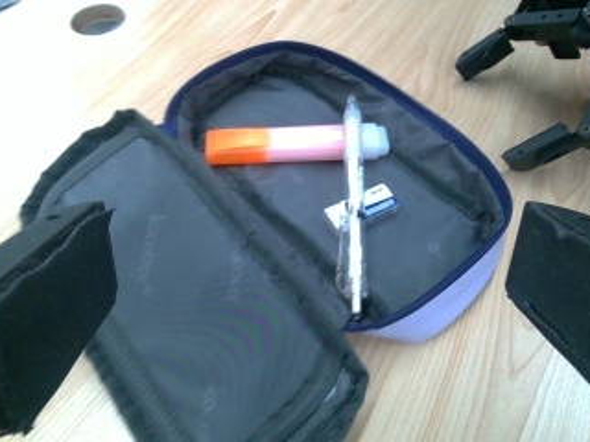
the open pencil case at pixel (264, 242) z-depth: 0.21 m
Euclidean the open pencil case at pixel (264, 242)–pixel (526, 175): 0.20 m
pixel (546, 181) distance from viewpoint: 0.28 m
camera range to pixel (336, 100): 0.30 m
